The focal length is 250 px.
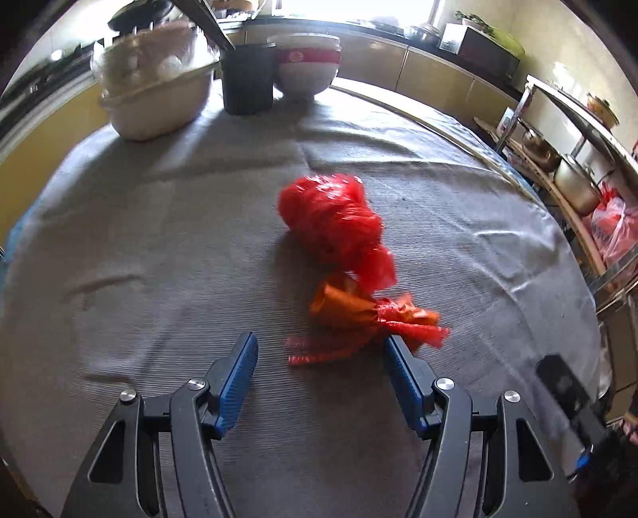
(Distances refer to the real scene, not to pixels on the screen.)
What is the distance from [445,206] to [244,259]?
0.661 ft

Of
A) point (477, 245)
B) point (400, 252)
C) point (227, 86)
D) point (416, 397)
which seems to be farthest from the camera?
point (227, 86)

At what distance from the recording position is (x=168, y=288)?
0.14 meters

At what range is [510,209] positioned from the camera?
255 millimetres

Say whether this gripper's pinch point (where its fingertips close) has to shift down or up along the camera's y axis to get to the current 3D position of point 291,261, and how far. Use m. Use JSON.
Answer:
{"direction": "up", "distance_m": 0.043}

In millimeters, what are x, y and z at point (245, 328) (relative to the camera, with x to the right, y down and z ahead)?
(-42, 32, 136)

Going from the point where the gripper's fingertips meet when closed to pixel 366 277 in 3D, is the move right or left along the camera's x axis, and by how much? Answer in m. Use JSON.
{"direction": "right", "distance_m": 0.027}

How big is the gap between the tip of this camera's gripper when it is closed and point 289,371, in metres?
0.03

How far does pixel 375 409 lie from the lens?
0.12 m

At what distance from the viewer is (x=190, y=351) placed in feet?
0.40

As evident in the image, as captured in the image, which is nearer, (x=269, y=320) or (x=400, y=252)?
(x=269, y=320)

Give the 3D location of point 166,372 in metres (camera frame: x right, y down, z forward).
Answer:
(-0.088, 0.057, 0.114)

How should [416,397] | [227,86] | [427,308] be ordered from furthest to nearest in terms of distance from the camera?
[227,86]
[427,308]
[416,397]

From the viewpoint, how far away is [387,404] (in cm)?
12.3

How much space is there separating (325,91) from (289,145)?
244mm

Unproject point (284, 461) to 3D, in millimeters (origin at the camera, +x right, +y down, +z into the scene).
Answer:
(-18, 99, 100)

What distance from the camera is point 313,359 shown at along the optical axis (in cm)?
13.2

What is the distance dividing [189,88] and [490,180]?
0.43 metres

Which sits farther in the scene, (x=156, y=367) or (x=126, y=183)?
(x=126, y=183)

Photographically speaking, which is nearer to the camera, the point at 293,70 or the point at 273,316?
the point at 273,316

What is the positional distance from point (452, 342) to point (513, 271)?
0.417 feet

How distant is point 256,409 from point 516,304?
23.0cm

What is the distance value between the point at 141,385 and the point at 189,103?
316 mm

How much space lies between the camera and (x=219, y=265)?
154mm

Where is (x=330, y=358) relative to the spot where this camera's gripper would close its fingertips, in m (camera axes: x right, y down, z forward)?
(0.007, 0.013, 0.003)

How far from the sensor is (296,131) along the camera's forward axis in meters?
0.26

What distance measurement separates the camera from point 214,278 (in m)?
0.15
